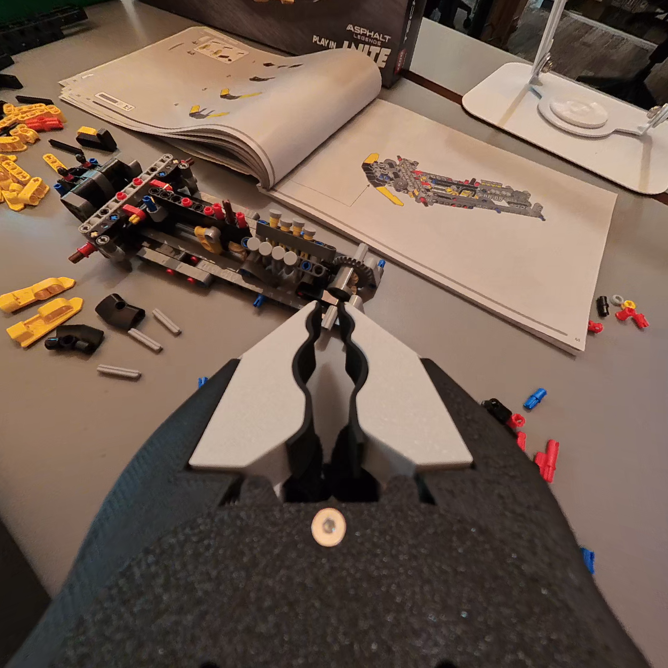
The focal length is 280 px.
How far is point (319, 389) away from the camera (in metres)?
0.168

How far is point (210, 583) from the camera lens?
43mm

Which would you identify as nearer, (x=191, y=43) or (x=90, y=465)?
(x=90, y=465)

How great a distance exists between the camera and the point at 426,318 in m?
0.195

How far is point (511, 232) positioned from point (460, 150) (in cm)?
11.0

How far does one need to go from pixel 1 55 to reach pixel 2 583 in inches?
18.35

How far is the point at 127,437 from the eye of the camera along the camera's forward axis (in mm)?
149

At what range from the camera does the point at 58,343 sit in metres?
0.162

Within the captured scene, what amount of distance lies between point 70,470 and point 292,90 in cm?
31.3

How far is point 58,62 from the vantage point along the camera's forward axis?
0.301 metres

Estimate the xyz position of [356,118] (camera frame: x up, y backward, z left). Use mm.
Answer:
(222, -289, -23)

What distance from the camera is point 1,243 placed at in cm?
19.7

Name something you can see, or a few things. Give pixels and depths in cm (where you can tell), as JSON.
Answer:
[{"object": "open instruction booklet", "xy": [470, 235], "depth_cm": 23.0}, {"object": "half-built car chassis", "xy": [202, 231], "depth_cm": 18.3}, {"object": "white stand", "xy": [578, 126], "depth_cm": 30.5}, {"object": "grey axle", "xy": [328, 317]}]

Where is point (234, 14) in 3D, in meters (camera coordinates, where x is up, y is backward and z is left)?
(0.385, -0.338, 0.120)

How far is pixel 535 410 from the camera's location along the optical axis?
0.563 feet

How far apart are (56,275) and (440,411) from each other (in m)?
0.251

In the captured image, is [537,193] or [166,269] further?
[537,193]

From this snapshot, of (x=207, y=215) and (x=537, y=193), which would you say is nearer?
(x=207, y=215)
